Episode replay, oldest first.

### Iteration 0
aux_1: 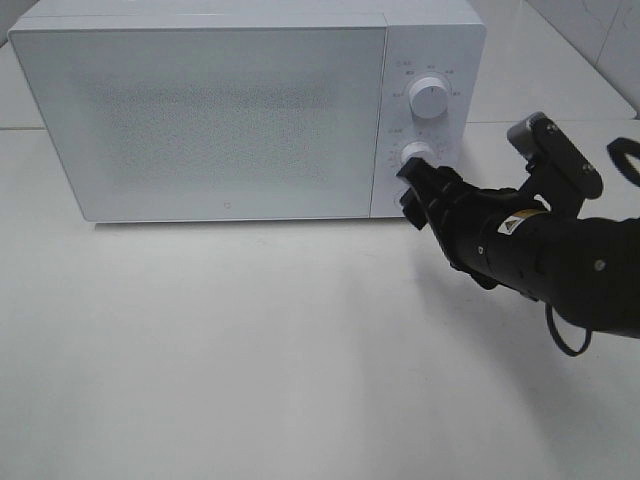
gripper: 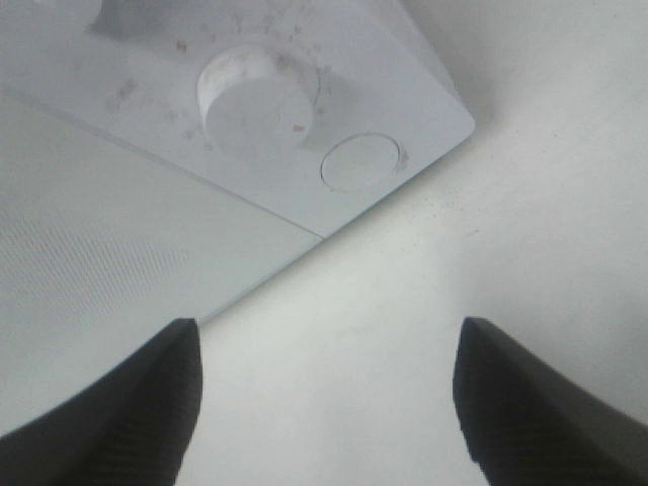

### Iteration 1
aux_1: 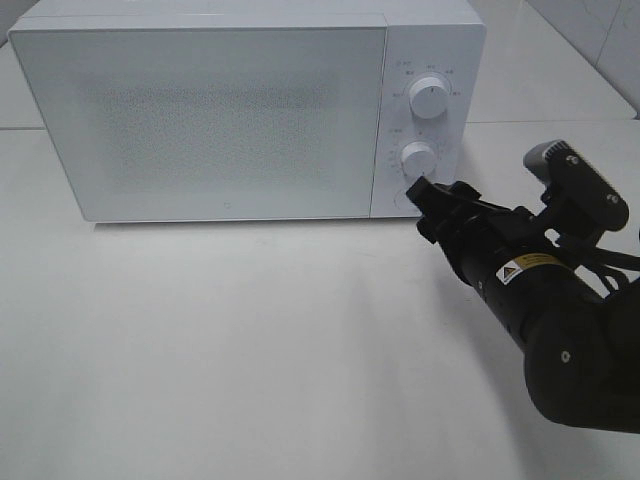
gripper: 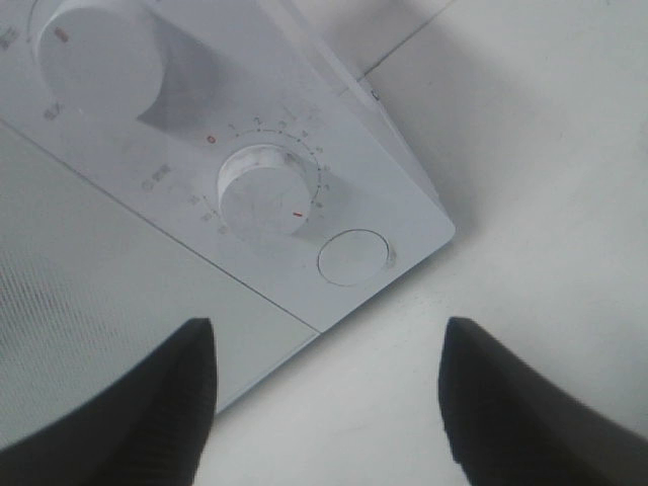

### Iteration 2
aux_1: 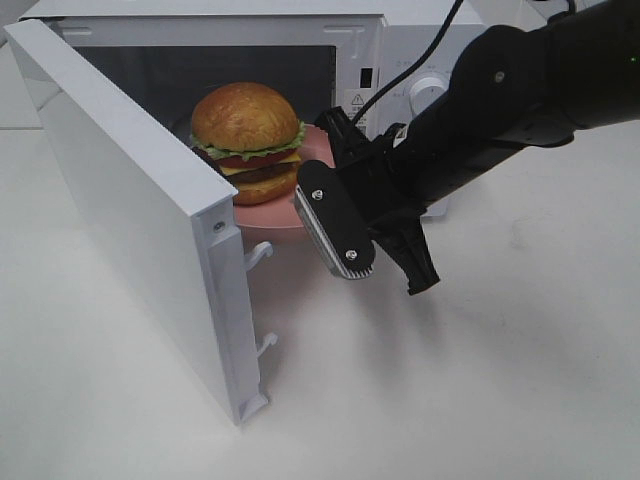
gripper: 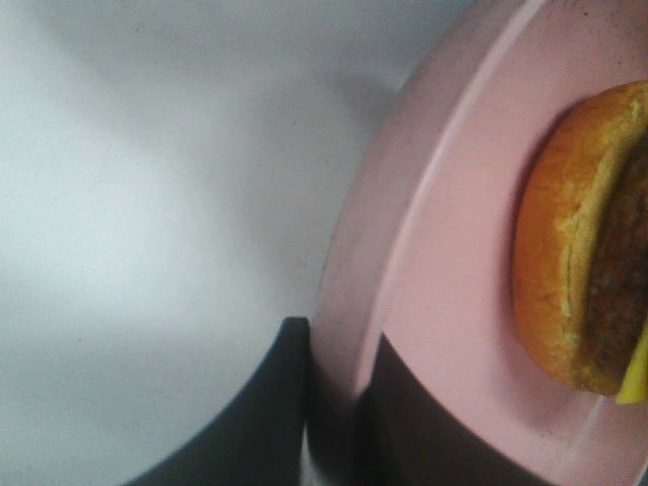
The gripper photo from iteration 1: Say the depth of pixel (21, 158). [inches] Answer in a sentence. The depth is 7.5 in.
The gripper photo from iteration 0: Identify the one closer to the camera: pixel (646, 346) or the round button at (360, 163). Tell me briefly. Pixel (646, 346), it seems.
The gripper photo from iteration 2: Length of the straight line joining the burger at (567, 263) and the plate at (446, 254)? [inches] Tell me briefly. roughly 1.2 in
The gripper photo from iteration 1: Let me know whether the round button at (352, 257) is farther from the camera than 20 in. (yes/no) No.
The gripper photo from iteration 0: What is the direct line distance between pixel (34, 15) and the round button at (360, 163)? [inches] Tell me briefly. roughly 5.1 in
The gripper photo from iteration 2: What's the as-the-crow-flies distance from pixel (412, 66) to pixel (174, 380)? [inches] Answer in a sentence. It's about 7.5 in.
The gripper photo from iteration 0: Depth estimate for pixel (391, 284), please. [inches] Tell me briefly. Roughly 9.4 in.
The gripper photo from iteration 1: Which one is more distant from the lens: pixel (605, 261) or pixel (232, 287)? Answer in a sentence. Pixel (232, 287) is more distant.
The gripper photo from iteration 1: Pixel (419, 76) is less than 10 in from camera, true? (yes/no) No.
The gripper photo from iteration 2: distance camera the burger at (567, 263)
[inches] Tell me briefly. Somewhere near 5.0 in.
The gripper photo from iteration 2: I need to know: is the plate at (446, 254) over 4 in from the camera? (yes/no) Yes.
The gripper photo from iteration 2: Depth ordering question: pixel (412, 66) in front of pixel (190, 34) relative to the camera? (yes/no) No.
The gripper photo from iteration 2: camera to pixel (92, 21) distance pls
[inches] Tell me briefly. 6.9 in.
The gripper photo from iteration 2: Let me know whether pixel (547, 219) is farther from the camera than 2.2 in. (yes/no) Yes.
